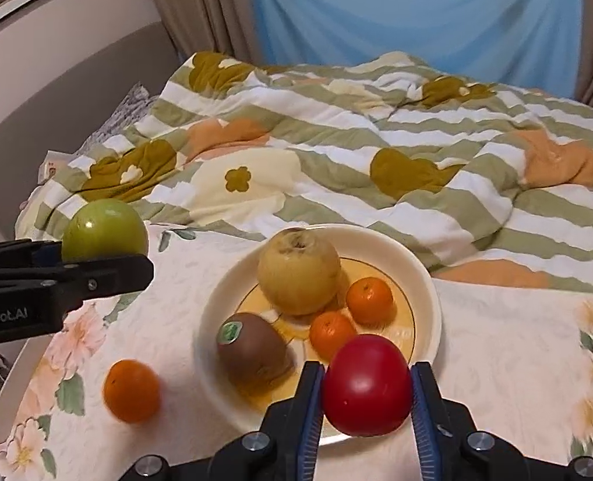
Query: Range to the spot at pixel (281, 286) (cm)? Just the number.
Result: 28.0
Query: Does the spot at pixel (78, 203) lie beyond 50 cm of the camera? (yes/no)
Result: yes
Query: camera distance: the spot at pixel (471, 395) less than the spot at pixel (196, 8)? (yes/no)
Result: yes
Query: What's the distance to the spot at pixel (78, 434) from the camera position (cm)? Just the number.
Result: 28.5
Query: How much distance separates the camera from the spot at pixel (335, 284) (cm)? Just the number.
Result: 28.8
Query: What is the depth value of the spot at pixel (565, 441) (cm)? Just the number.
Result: 17.2
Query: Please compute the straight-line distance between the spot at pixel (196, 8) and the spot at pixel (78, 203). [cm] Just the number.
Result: 97.9
